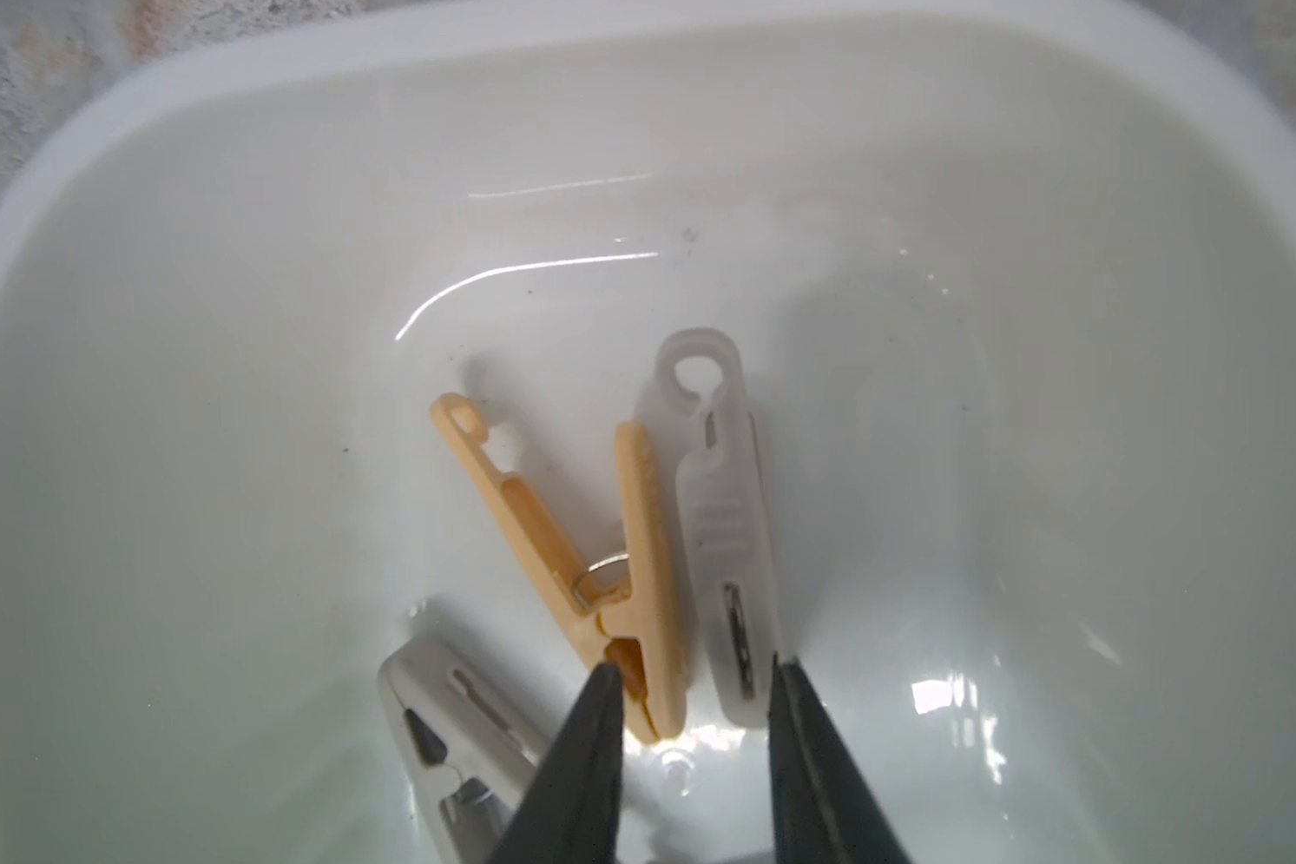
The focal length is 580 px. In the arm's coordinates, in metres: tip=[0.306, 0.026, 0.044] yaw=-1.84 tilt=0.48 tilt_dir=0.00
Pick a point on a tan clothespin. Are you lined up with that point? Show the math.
Tan clothespin: pixel (654, 609)
Spot straight below the gripper: (722, 658)
Gap right in the picture ≈ -0.014 m
Gap up in the picture ≈ 0.007 m
Picture right, in the arm's axes = (cos(yaw), sin(yaw)) = (cos(-1.84), sin(-1.84)) = (-0.266, -0.964)
Picture up, in the arm's axes = (-sin(yaw), cos(yaw)) = (0.964, -0.266)
Move = gap right × picture right + gap up × picture up = -0.014 × (-0.266, -0.964) + 0.007 × (0.964, -0.266) = (0.010, 0.012) m
Target = tip + move = (0.306, 0.026) + (0.010, 0.012) = (0.316, 0.038) m
Distance to move = √(0.010² + 0.012²) = 0.016 m
Lined up (within 0.02 m)? 0.016 < 0.02, so yes
